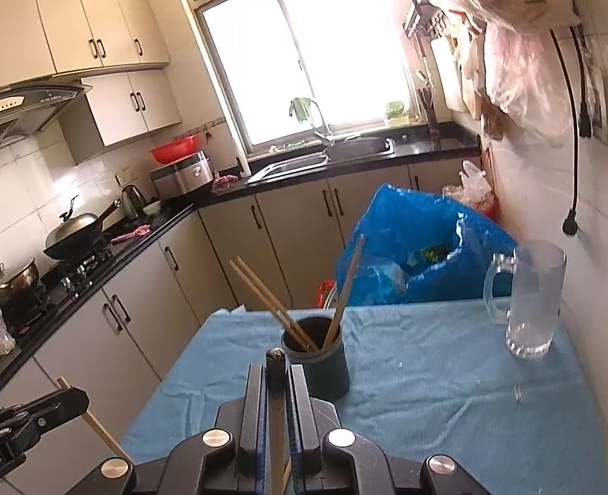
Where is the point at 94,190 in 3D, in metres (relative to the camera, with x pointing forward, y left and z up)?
(1.610, 1.203, 0.371)

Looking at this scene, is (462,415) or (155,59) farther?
(155,59)

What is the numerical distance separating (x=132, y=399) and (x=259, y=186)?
1.112 metres

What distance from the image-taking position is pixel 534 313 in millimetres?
360

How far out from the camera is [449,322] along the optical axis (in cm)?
49.5

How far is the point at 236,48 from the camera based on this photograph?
5.974 feet

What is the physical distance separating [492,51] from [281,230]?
50.93 inches

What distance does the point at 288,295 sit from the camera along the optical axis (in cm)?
181.6

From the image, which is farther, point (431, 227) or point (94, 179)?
point (94, 179)

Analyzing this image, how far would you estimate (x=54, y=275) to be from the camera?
1228 mm

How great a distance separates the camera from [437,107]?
5.133ft

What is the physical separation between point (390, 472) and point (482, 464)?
333 millimetres

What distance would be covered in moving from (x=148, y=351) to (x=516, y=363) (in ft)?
4.263

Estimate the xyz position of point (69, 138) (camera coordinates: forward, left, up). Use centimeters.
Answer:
(140.1, 126.7, 65.9)

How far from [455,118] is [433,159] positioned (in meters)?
0.492

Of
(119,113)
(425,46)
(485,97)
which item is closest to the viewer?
(485,97)

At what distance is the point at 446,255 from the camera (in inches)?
32.02

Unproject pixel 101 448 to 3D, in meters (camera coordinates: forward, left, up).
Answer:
(0.861, 0.739, -0.724)

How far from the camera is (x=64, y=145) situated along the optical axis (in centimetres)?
140.2

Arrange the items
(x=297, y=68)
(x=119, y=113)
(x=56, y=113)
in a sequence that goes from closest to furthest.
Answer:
1. (x=56, y=113)
2. (x=119, y=113)
3. (x=297, y=68)

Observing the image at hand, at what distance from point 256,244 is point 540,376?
149.2 centimetres

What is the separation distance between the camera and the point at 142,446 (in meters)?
0.393
